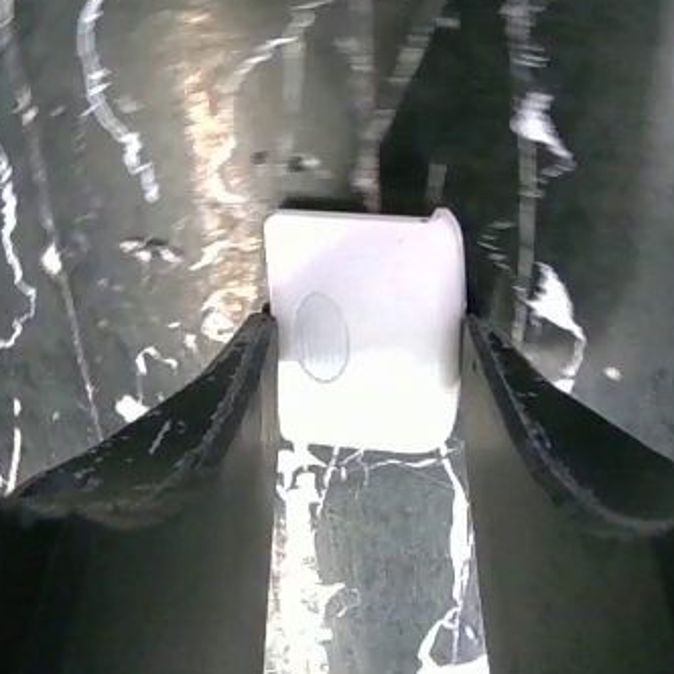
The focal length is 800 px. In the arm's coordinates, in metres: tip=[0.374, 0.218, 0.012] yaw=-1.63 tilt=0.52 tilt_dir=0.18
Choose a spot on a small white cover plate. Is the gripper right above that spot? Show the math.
Small white cover plate: pixel (368, 289)
Spot straight below the gripper: (378, 341)
Gap right in the picture ≈ -0.002 m
Gap up in the picture ≈ 0.012 m
Picture right, in the arm's axes = (cos(yaw), sin(yaw)) = (cos(-1.63), sin(-1.63)) = (-0.059, -0.998)
Picture up, in the arm's axes = (-sin(yaw), cos(yaw)) = (0.998, -0.059)
Move = gap right × picture right + gap up × picture up = -0.002 × (-0.059, -0.998) + 0.012 × (0.998, -0.059) = (0.012, 0.001) m
New position = tip + move = (0.374, 0.218) + (0.012, 0.001) = (0.386, 0.219) m
Length of the move = √(0.012² + 0.001²) = 0.012 m
Lined up (within 0.02 m)? 0.012 < 0.02, so yes
